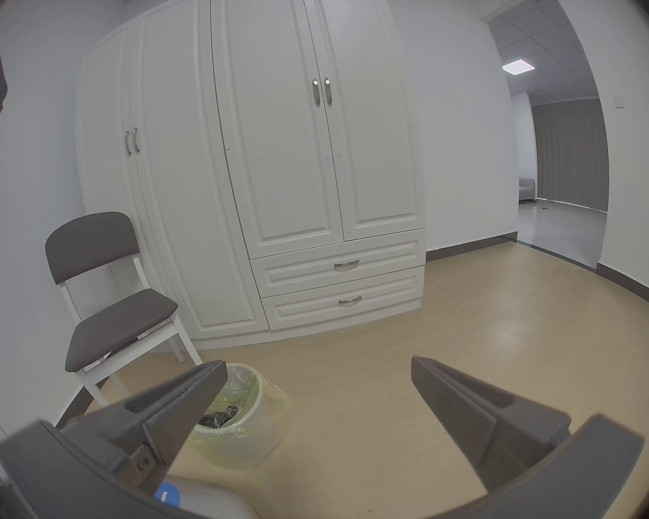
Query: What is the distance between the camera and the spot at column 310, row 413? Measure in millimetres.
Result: I'd estimate 585 millimetres.
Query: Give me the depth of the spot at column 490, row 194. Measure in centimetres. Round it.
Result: Roughly 151 centimetres from the viewpoint.
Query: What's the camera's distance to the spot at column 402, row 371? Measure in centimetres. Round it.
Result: 69 centimetres.
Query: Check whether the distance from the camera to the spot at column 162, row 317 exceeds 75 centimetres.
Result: No.
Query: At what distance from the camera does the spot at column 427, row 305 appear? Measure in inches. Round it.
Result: About 42 inches.
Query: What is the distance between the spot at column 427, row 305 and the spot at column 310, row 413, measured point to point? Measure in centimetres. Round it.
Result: Approximately 83 centimetres.
